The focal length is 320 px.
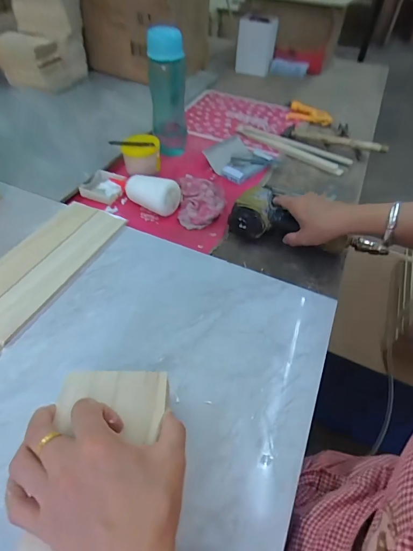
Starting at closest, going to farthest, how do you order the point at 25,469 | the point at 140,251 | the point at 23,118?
the point at 25,469, the point at 140,251, the point at 23,118

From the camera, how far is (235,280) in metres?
0.487

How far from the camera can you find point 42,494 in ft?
0.758

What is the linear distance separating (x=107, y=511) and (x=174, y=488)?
45 mm

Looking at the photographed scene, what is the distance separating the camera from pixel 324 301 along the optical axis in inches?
18.49

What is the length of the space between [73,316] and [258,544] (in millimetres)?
325

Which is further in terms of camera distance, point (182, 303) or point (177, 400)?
point (182, 303)

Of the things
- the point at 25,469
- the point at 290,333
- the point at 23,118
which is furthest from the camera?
the point at 23,118

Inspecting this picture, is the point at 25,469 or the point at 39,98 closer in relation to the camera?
the point at 25,469

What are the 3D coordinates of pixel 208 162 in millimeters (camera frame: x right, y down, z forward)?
(4, -250, 713)

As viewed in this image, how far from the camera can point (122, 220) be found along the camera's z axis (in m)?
0.553

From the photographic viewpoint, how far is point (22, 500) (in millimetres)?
235

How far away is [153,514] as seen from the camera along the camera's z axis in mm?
206

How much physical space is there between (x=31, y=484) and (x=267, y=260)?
16.31 inches

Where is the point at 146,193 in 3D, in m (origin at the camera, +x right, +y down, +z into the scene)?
(-0.111, -0.149, 0.588)

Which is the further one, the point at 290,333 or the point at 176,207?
the point at 176,207

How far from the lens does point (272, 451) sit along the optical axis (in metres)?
0.337

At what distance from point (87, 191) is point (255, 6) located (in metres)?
1.022

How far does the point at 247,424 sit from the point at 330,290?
0.819 ft

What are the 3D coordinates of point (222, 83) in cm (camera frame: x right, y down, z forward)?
(5.4, -65.5, 109.4)

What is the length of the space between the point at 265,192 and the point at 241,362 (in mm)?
308

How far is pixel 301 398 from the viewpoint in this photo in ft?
1.236

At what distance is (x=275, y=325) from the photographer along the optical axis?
0.438 m
